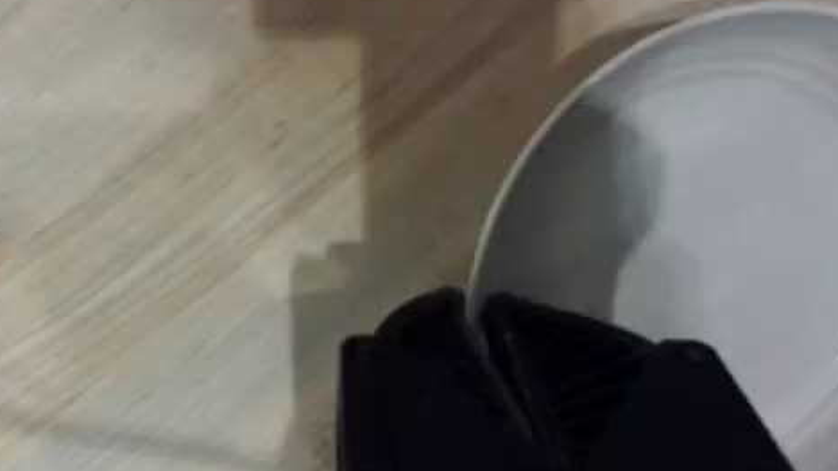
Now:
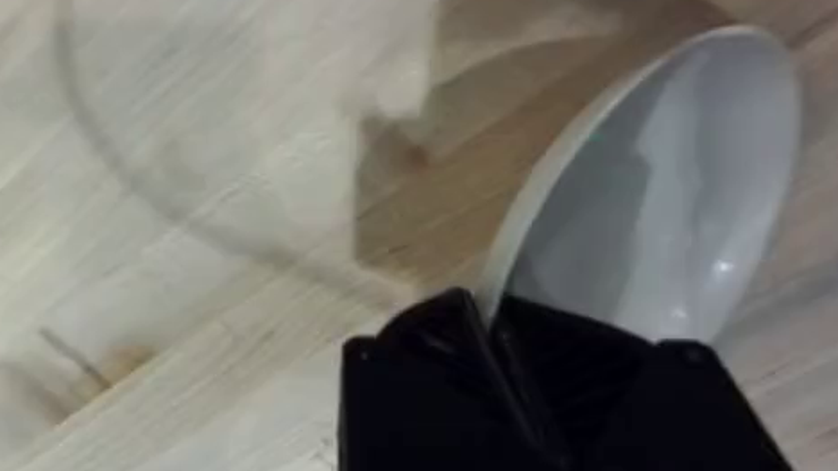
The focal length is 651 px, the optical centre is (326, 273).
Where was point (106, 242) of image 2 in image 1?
out of view
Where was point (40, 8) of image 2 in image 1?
out of view
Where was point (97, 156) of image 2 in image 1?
out of view
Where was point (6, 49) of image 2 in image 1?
out of view
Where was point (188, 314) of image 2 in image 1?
out of view
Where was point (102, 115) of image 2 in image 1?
out of view
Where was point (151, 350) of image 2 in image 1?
out of view
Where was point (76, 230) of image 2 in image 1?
out of view
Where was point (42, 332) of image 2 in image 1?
out of view
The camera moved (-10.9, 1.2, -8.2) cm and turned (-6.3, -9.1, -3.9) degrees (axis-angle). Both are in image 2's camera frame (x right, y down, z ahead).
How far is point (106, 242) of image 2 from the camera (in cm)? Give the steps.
In image 1: out of view, so can't triangulate
Depth ~ 30.6 cm
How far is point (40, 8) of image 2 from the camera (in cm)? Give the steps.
In image 1: out of view, so can't triangulate
Depth ~ 26.9 cm
